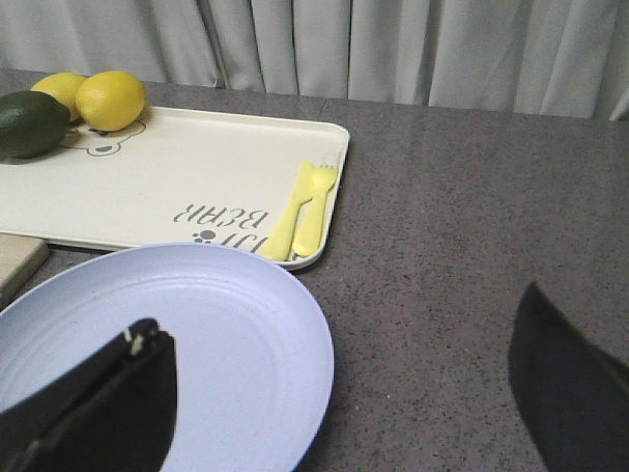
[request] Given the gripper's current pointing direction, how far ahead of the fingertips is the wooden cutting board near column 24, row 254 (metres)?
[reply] Around 0.271m forward.
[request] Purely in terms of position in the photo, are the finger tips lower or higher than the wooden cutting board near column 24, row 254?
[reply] The finger tips are lower in the photo.
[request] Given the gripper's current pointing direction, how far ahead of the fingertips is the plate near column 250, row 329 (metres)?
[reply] Around 0.211m forward.
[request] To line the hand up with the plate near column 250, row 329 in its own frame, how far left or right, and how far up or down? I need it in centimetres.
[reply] The alignment correction needed for the plate near column 250, row 329 in the end effector's frame is 6.0cm to the left and 13.5cm down.
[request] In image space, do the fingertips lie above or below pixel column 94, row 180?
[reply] In the picture, the fingertips are below pixel column 94, row 180.
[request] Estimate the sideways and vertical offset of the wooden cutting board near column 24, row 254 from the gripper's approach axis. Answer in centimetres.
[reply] It's 24.6cm to the left and 10.5cm down in the gripper's frame.
